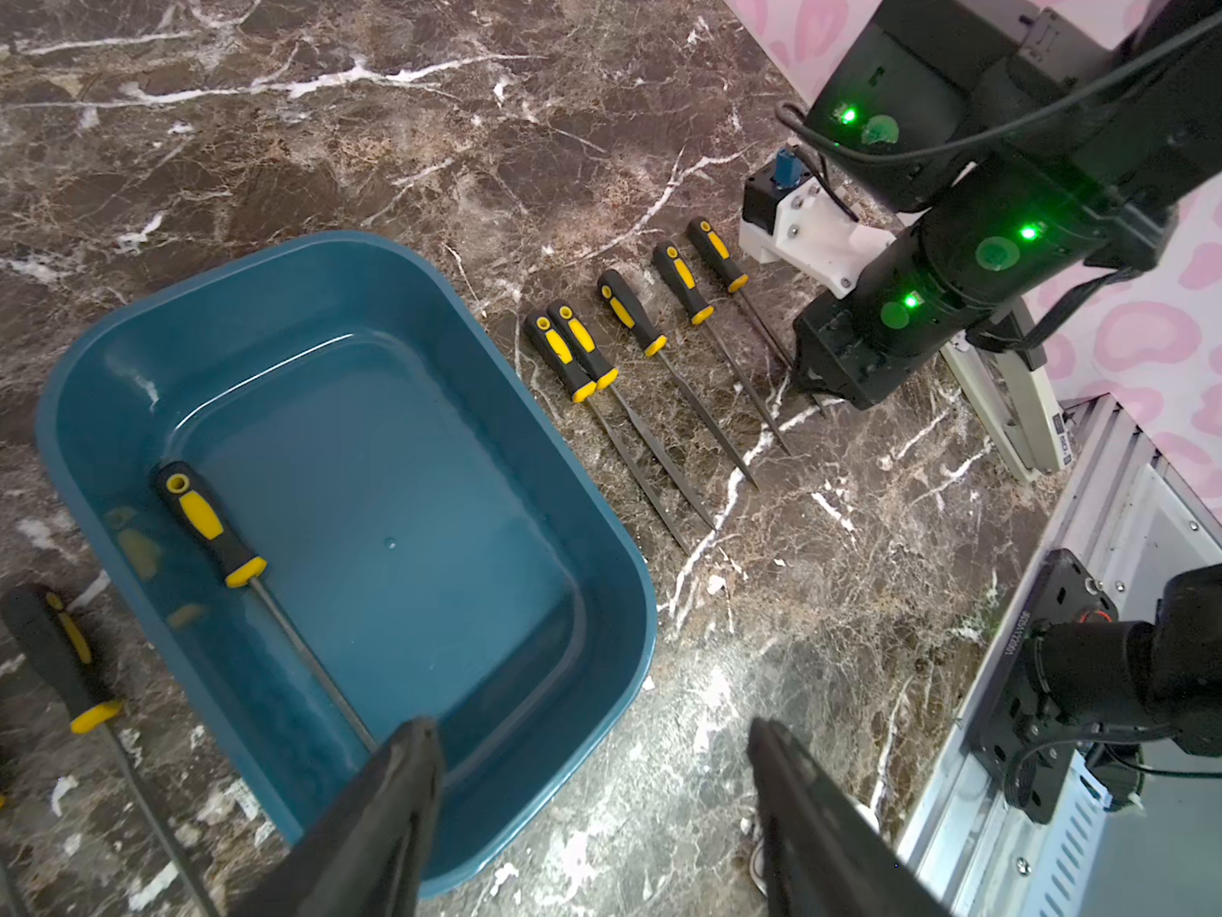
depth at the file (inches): 9
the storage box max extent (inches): 10
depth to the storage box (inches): 8
